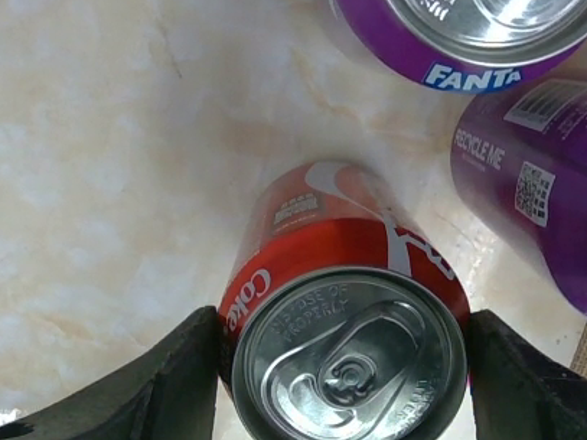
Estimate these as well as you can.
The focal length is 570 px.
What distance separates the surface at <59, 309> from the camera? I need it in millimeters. The depth of the surface at <59, 309> is 246 millimeters.
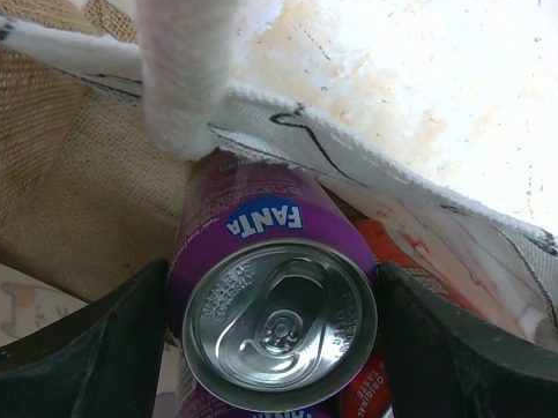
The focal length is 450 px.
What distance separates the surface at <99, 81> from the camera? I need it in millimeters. The depth of the surface at <99, 81> is 80 millimeters.
